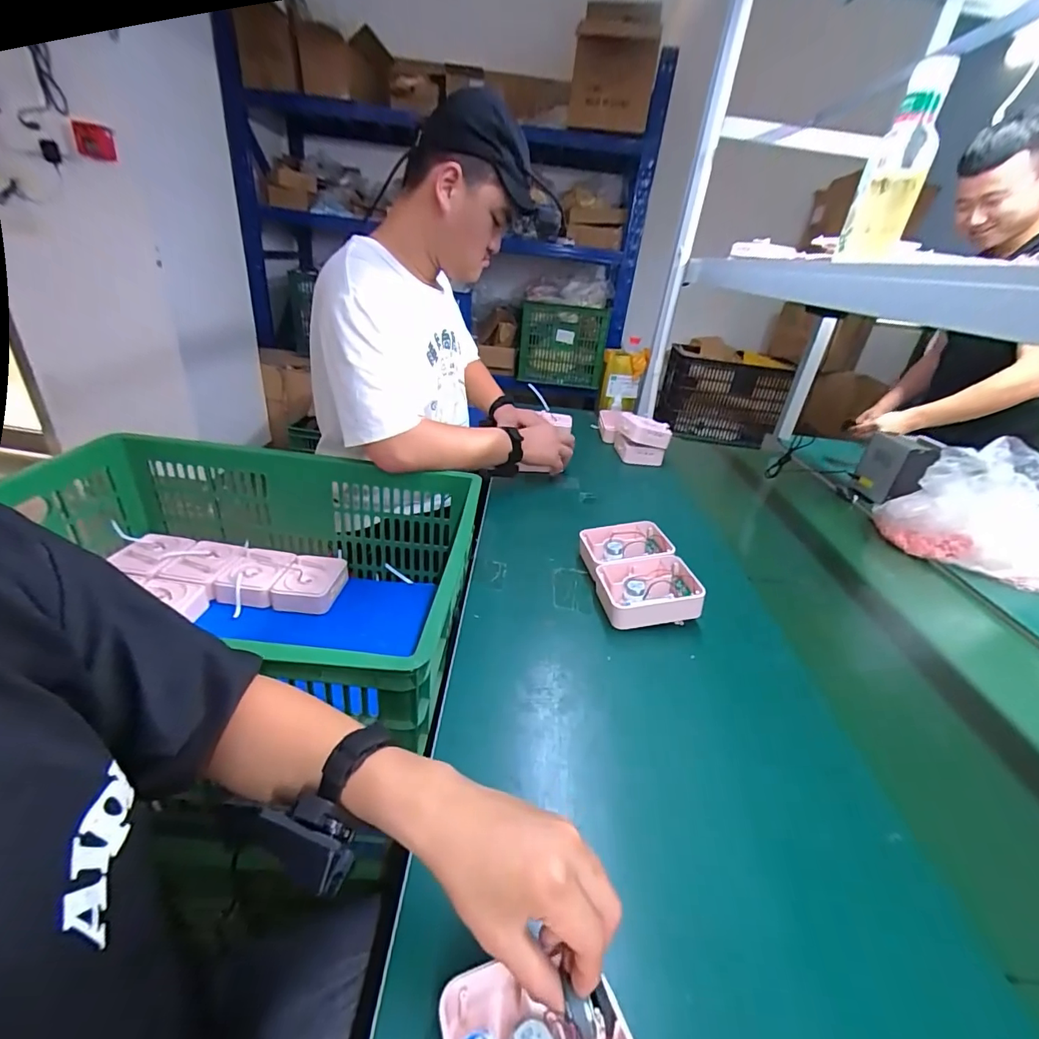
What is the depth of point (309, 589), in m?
0.859
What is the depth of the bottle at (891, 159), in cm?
61.1
